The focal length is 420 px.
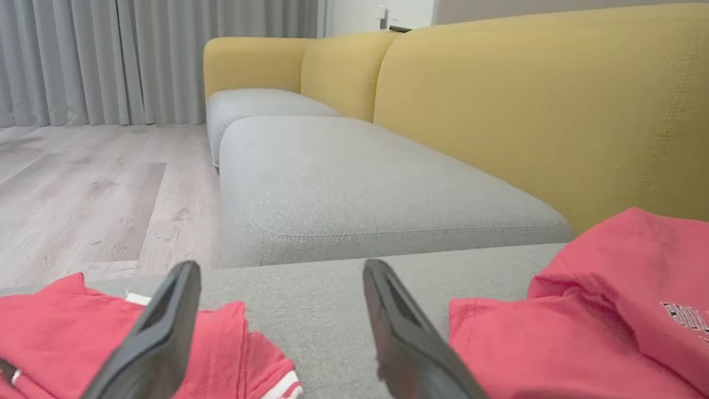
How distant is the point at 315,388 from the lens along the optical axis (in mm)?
243

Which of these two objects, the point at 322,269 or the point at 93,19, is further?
the point at 93,19

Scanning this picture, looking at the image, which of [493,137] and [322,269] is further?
[493,137]

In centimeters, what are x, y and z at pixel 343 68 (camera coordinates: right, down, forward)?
(-6.0, -59.6, 198.4)

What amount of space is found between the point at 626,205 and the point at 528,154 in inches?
9.08

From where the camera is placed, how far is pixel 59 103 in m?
3.01

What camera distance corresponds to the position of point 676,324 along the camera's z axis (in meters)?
0.27

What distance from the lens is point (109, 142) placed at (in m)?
2.54

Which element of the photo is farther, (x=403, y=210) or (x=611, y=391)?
(x=403, y=210)

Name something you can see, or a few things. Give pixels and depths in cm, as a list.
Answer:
- shorts (628, 325): 29.2 cm
- yellow backrest (584, 104): 83.3 cm

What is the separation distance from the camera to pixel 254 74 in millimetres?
2682

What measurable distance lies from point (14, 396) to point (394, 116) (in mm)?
1462

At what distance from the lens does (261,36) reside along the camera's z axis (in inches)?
134.50

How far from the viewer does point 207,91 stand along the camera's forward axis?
2.73 metres

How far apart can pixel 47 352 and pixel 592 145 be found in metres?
0.87

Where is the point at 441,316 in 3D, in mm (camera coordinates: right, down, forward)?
(66, 91, 330)

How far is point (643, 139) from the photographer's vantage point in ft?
2.43

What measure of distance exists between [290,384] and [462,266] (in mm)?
251
